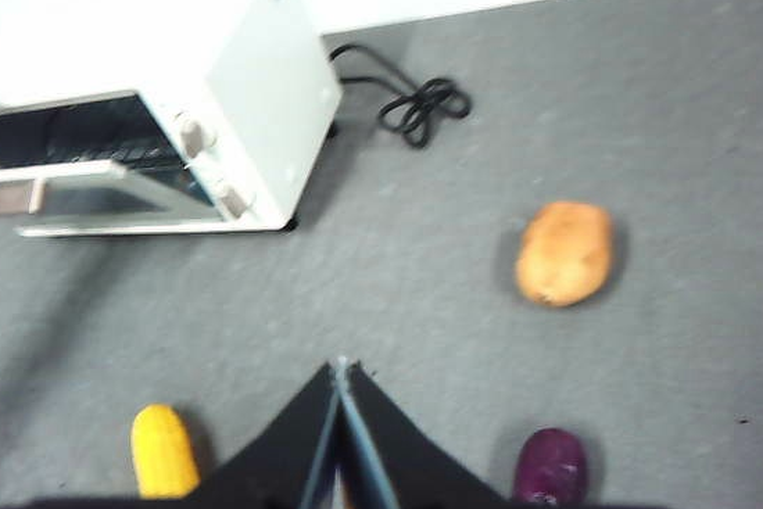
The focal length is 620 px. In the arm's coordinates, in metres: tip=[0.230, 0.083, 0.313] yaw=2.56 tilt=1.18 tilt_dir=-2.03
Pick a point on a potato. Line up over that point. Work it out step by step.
Potato: at (562, 253)
Where the gripper would land: below the image
Error right in the image ≈ 0.093 m
Error up in the image ≈ 0.247 m
Image right, in the arm's axes = (cos(yaw), sin(yaw)) = (cos(2.56), sin(2.56)) = (-0.836, 0.549)
Image up, in the arm's axes = (-sin(yaw), cos(yaw)) = (-0.549, -0.836)
Move = error right × image right + error up × image up = 0.093 × (-0.836, 0.549) + 0.247 × (-0.549, -0.836) = (-0.213, -0.155) m
Goal = tip + move = (0.230, 0.083) + (-0.213, -0.155) = (0.017, -0.072) m
Length of the move = √((-0.213)² + (-0.155)²) = 0.263 m
Lined up already (within 0.02 m)? 0.263 ≥ 0.02, so no
